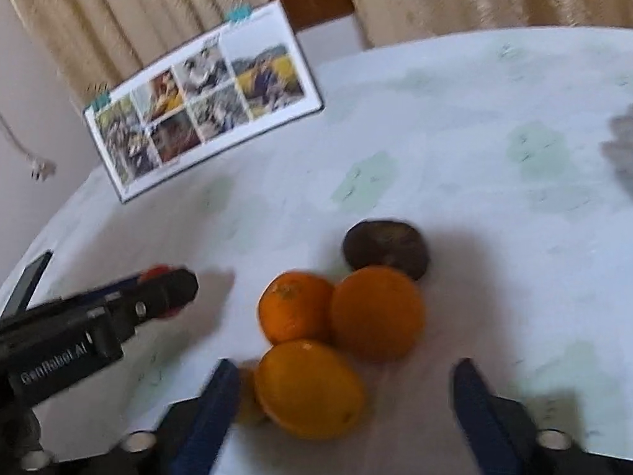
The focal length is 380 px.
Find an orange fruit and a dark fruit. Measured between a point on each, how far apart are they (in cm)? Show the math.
Orange fruit: at (376, 308), depth: about 14.2 cm
Dark fruit: at (393, 244), depth: about 17.1 cm
Offset in the image plane: about 2.8 cm
Depth offset = 17.1 - 14.2 = 2.9 cm
Distance = sqrt(offset in the image plane^2 + depth offset^2) = sqrt(2.8^2 + 2.9^2) = 4.0 cm
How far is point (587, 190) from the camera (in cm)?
18.1
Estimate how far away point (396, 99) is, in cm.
35.0
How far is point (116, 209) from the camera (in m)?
0.439
